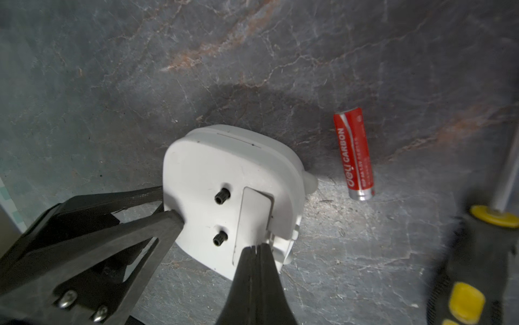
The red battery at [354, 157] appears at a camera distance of 9.6 centimetres.
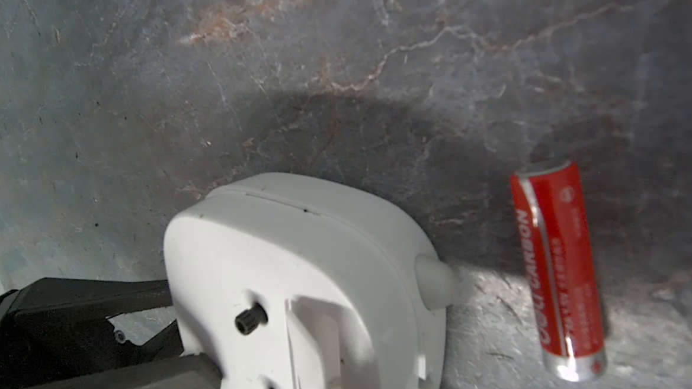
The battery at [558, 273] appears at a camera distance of 8.7 centimetres.
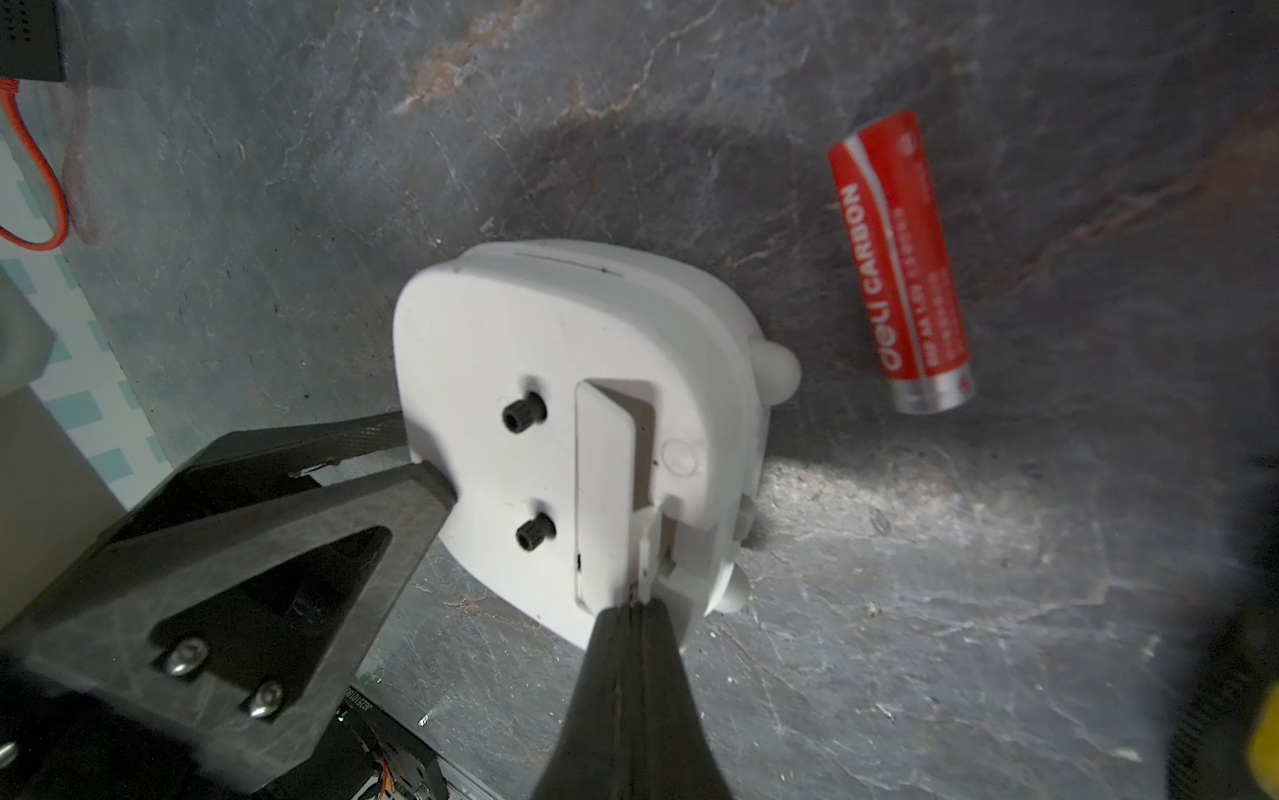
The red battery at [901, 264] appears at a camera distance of 7.5 centimetres.
